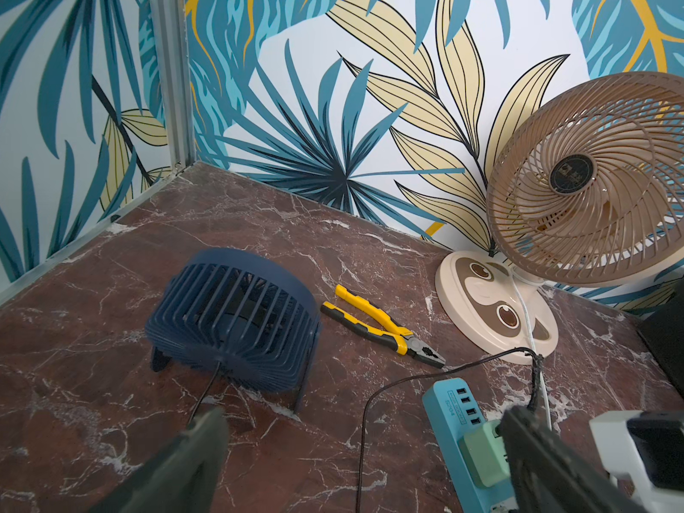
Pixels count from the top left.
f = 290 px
**Question:** The surface at <522, 29> is how far from the camera in m? Return JSON.
**Answer:** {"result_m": 0.392}

**Question:** By how much does the camera's distance to the surface at <395, 19> exceed its distance to the surface at <292, 340> in m? Return JSON.
**Answer:** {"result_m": 0.184}

**Question:** Give the 3D distance separating the surface at <286, 367> and the surface at <395, 19>. (Unit: m) Return JSON.
**Answer:** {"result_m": 0.465}

**Question:** Can you tell me whether the surface at <286, 367> or the surface at <448, 470> is closer to the camera? Return JSON.
**Answer:** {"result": "surface at <286, 367>"}

